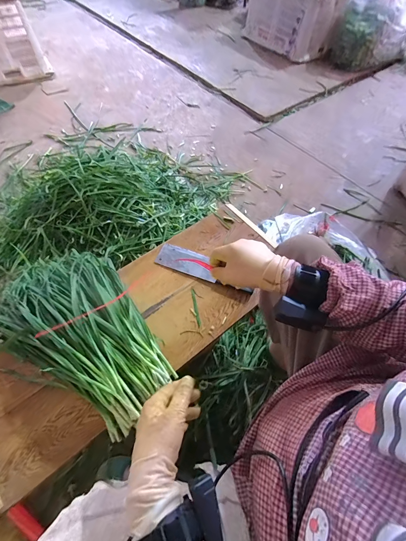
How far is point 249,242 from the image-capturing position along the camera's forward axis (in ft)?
1.48

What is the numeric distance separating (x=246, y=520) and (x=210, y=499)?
0.09m

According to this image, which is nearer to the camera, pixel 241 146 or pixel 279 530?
pixel 279 530

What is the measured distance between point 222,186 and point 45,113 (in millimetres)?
1120

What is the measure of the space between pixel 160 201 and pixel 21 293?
60.3 centimetres

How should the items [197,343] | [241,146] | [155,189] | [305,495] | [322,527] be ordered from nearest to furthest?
[322,527], [305,495], [197,343], [155,189], [241,146]

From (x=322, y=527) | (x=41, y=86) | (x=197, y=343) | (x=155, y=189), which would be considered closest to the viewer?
(x=322, y=527)

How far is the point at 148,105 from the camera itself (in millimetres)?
1642

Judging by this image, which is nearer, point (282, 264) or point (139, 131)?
point (282, 264)

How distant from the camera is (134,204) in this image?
1004 millimetres

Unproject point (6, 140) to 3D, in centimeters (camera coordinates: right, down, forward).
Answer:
(-98.4, -65.0, 138.3)

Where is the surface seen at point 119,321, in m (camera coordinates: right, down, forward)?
(-0.177, 0.108, 0.589)

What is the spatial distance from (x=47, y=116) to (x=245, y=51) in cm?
168.0

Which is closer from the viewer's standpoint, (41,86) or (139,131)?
(139,131)

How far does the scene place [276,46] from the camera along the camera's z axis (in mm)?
2208

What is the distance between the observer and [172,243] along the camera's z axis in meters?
0.77

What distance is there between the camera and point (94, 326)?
570 millimetres

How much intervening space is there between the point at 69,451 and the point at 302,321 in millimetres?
497

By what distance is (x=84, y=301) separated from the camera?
2.070ft

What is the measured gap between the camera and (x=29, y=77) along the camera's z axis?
1.70 m

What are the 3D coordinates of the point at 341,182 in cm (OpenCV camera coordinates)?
(67.1, -42.6, 134.2)

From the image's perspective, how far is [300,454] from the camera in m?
0.31

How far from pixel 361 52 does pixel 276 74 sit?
700 millimetres
